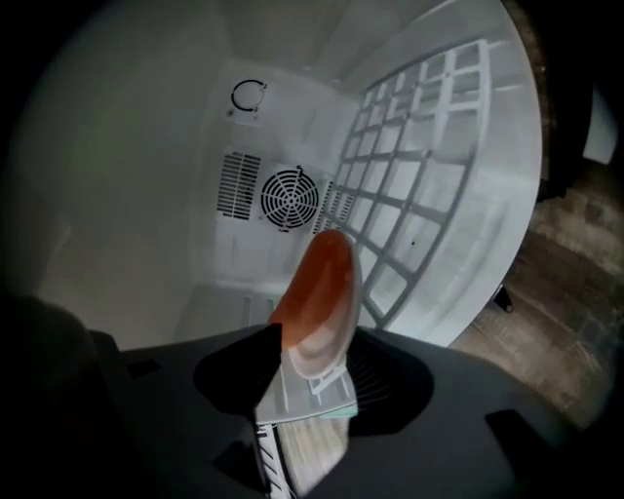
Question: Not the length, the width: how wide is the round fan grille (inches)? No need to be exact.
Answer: 3 inches.

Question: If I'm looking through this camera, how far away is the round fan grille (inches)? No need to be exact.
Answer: 7 inches.

